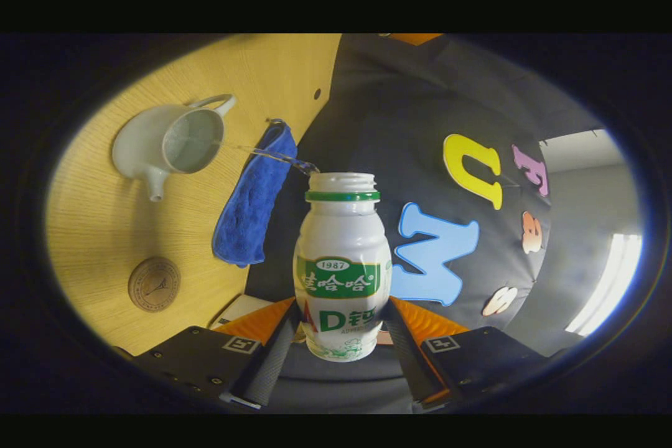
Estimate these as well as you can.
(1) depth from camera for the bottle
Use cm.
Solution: 9 centimeters.
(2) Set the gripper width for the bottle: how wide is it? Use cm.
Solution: 6 centimeters.
